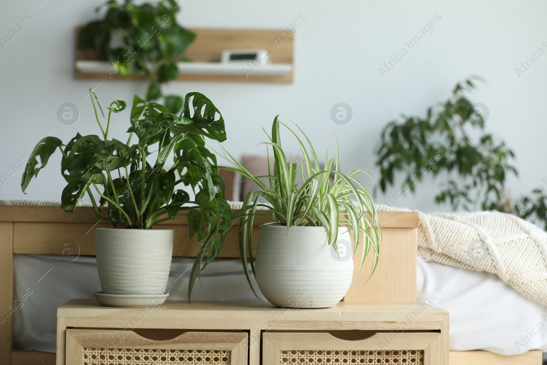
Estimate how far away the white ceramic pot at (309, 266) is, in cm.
285.4
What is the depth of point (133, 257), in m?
2.850
